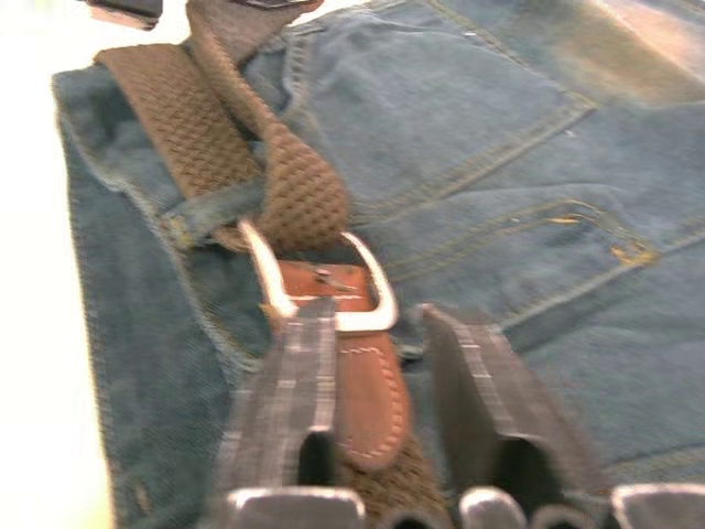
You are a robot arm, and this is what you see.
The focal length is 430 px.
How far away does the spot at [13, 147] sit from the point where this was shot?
0.179 metres
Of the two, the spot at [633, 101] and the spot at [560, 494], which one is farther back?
the spot at [633, 101]
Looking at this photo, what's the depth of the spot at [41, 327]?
0.138 metres
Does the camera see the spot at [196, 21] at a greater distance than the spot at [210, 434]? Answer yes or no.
yes
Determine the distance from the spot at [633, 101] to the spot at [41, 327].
0.301 metres
